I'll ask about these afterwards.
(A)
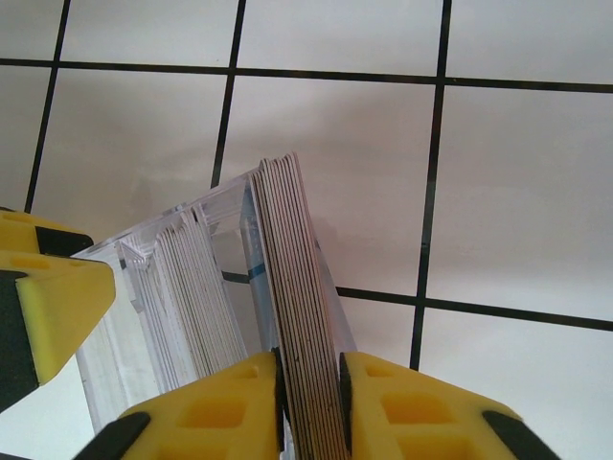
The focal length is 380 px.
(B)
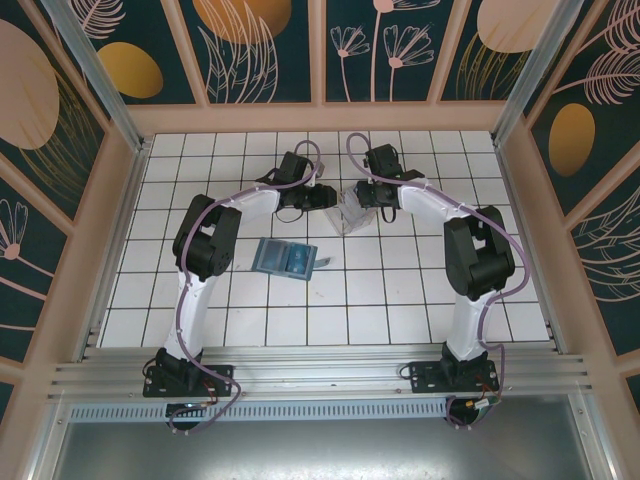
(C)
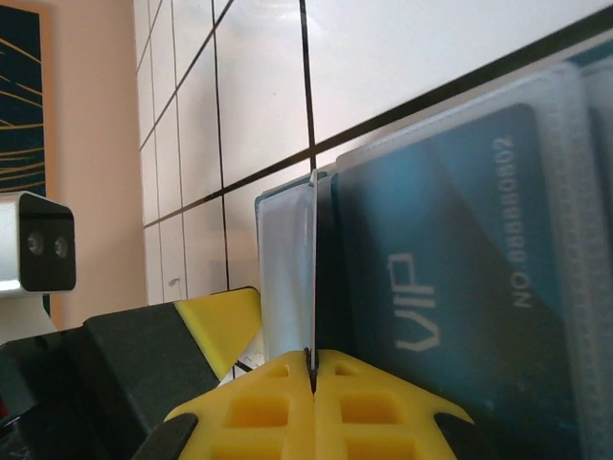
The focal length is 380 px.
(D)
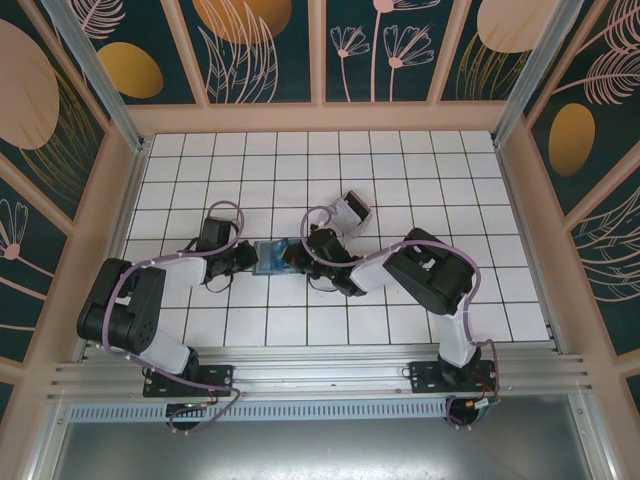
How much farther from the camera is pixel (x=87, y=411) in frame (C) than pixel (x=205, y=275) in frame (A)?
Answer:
3.0 cm.
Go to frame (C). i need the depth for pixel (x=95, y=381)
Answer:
About 14.0 cm.
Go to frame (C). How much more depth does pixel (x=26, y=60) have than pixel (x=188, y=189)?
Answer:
About 20.7 cm.
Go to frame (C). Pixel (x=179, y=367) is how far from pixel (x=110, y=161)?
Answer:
About 48.6 cm.
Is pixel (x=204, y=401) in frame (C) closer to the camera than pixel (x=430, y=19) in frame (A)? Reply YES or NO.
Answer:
YES.
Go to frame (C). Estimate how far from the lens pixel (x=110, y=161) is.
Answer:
About 53.8 cm.
